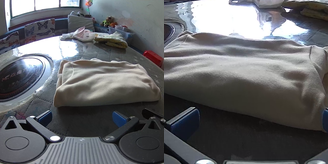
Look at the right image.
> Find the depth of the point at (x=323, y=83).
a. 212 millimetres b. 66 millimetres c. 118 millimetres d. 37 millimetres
a
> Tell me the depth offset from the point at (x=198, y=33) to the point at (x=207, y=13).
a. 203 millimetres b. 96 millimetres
a
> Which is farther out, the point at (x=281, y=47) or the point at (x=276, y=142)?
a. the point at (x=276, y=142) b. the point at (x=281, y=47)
b
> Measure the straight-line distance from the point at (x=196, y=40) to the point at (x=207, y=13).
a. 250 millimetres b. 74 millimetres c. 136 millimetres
a
